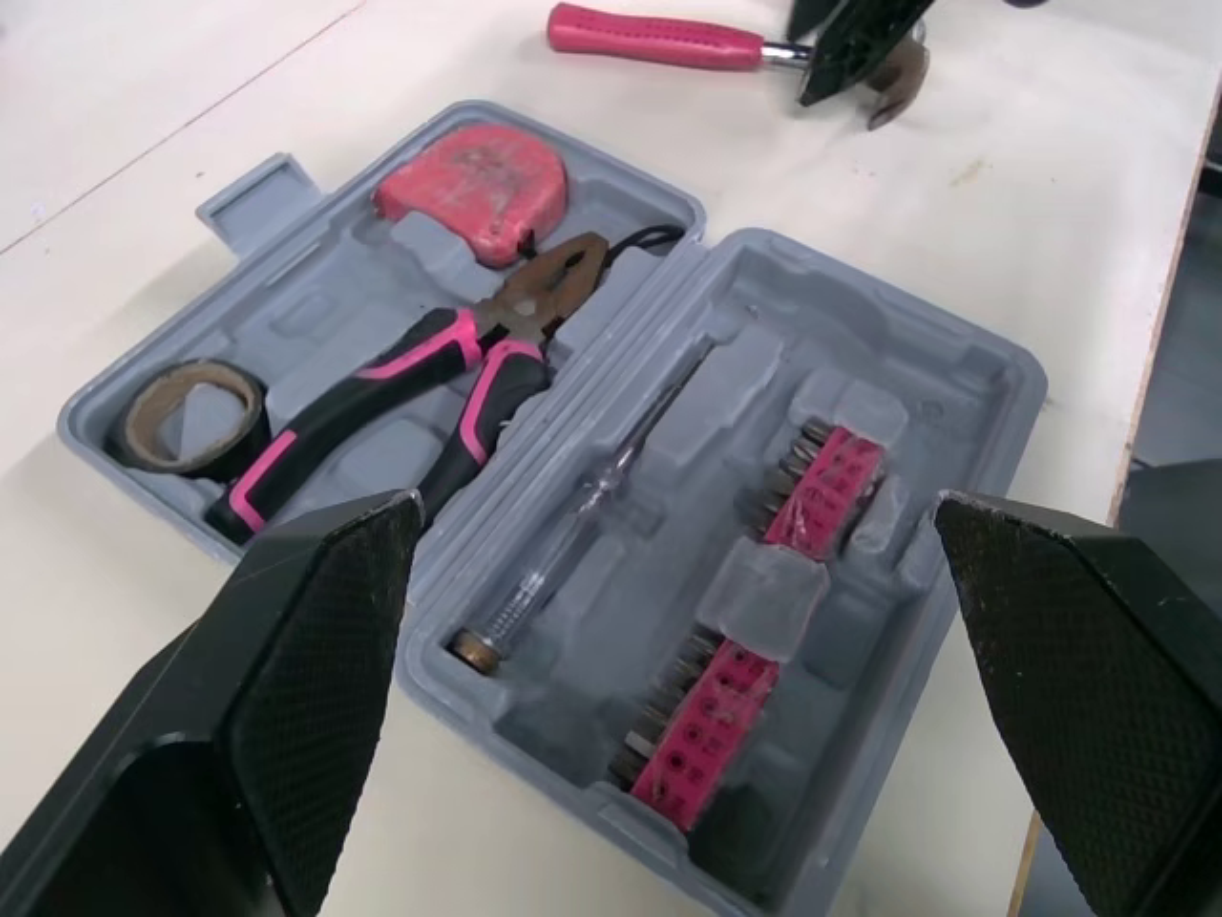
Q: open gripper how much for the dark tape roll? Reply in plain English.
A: Something like 4.4 centimeters.
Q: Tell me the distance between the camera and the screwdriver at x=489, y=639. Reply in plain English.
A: The screwdriver at x=489, y=639 sits about 20.0 centimeters away.
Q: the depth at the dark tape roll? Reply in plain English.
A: It's about 22.5 centimeters away.
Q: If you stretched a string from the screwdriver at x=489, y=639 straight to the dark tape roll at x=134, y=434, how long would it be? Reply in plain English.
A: ~12.7 centimeters
